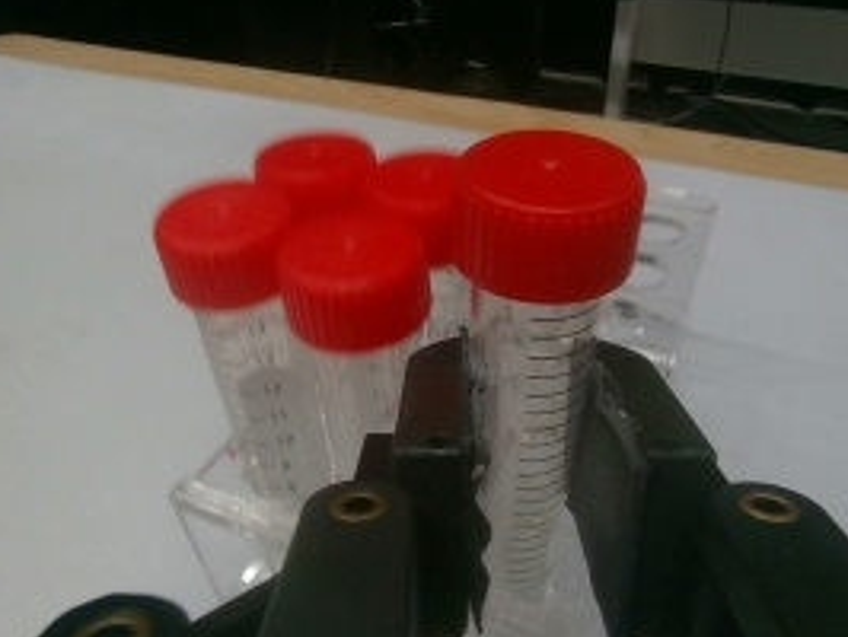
Prompt: The red cap located at (553, 183) — how wide is it in reality? Use a full sentence.
Response: The red cap located at (553, 183) is approximately 1.7 cm in width.

Prompt: Depth estimate for the red cap located at (553, 183), please. Use a full sentence.
Response: The red cap located at (553, 183) is at a depth of 6.7 cm.

